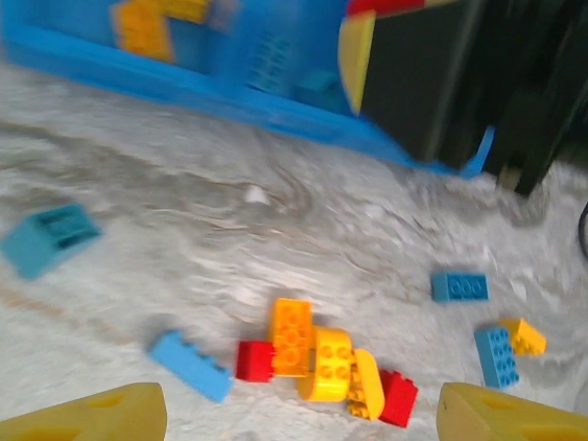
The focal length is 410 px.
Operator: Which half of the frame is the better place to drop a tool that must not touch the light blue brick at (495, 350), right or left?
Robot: left
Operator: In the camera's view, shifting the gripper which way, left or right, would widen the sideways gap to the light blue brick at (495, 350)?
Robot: left
